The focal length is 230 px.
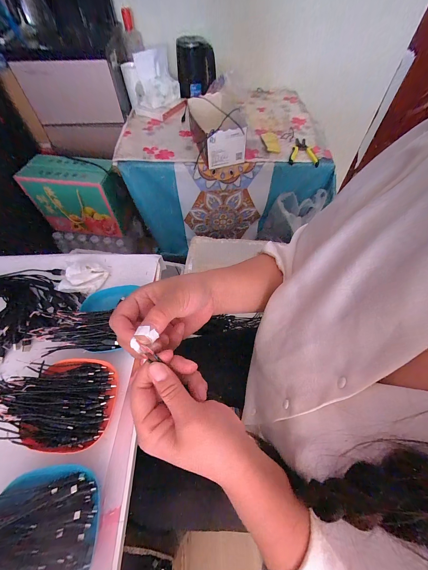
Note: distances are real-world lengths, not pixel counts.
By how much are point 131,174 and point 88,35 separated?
53.5 cm

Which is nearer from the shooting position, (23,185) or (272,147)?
(272,147)

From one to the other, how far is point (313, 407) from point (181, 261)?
97.7cm

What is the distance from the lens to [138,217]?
3.139 ft

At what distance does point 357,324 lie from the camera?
206mm

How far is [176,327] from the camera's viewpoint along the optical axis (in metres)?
0.242

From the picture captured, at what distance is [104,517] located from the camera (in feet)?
0.875

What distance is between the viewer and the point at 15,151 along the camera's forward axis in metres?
0.961

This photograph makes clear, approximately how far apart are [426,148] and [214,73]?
1157 mm

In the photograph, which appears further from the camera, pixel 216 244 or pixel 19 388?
pixel 216 244

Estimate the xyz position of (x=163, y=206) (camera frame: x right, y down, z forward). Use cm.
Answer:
(-19.6, -28.9, 91.4)

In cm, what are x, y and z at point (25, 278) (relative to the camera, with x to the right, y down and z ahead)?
(-41.2, -0.8, 50.0)

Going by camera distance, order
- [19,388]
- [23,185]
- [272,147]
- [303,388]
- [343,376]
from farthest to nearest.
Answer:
[23,185] → [272,147] → [19,388] → [303,388] → [343,376]

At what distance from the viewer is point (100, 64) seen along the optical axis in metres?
0.764

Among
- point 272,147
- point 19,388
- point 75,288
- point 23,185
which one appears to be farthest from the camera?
point 23,185

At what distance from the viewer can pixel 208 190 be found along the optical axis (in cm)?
83.9

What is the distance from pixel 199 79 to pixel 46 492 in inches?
51.98

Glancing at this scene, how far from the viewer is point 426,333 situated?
0.156 meters

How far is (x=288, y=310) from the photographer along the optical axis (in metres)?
0.289

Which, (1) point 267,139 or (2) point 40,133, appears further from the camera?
(2) point 40,133

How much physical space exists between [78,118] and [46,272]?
72.1cm

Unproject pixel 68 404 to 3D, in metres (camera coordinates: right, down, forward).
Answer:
(-0.229, 0.192, 0.333)

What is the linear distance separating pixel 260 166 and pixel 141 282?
55.7 cm
